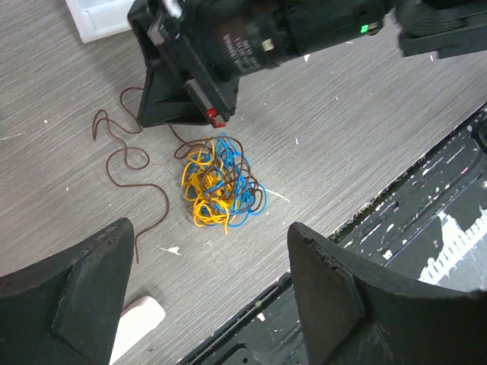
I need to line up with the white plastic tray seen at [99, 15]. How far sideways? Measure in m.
For the white plastic tray seen at [99, 15]: 0.108 m to the left.
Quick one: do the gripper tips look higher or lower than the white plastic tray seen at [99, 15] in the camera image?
The gripper tips are lower in the camera image.
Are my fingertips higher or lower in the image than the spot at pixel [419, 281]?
The fingertips are higher in the image.
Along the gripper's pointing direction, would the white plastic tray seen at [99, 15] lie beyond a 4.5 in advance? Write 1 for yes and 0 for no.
1
